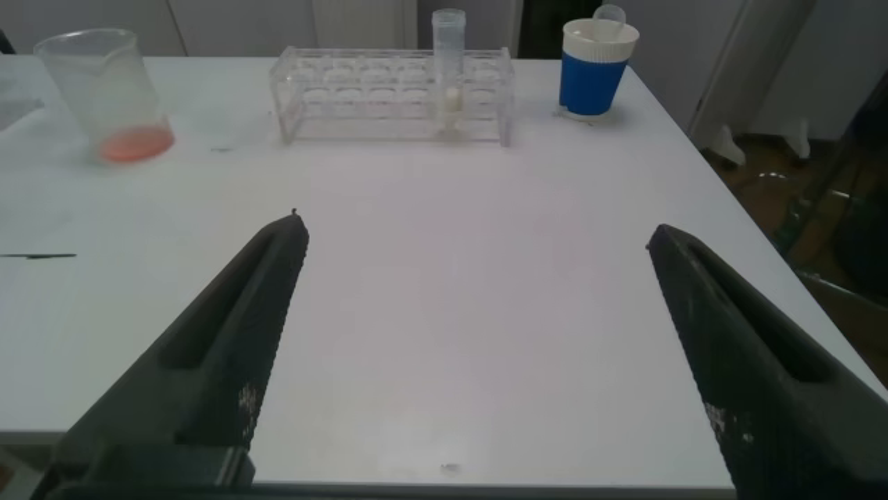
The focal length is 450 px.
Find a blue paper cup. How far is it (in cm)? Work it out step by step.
Location: (593, 60)
Opposite edges: (562, 67), (623, 71)
Apparent size = sqrt((623 - 562)^2 + (71 - 67)^2) = 61 px
Real size ≈ 6.4 cm
Distance = focal length * real size / apparent size = 450 * 6.4 / 61 = 47.2 cm
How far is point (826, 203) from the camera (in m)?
1.54
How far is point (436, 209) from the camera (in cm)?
39.4
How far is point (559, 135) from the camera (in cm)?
48.9
